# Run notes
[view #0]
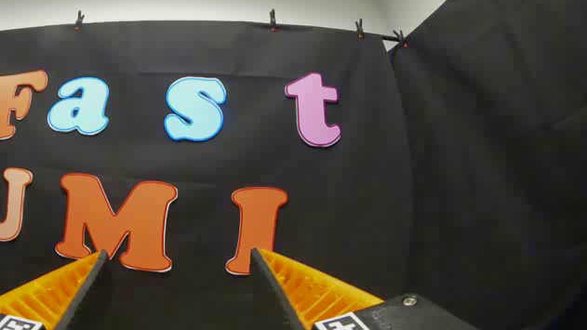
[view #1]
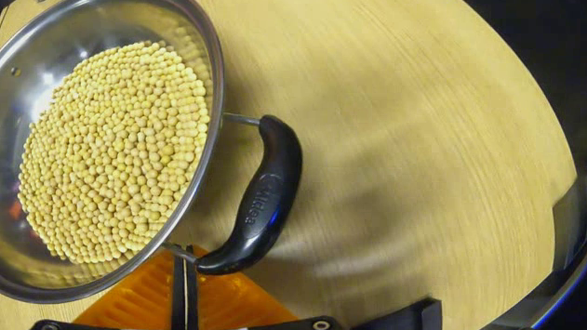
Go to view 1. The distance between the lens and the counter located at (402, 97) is 0.195 m.
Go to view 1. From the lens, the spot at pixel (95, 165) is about 0.174 m away.
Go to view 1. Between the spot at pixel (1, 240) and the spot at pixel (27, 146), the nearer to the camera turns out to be the spot at pixel (1, 240).
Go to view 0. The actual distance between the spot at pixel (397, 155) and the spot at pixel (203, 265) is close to 0.730 m.
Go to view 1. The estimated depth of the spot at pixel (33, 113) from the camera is 0.191 m.
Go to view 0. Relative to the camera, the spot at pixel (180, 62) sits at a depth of 0.861 m.
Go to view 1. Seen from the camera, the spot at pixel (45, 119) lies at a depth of 0.189 m.
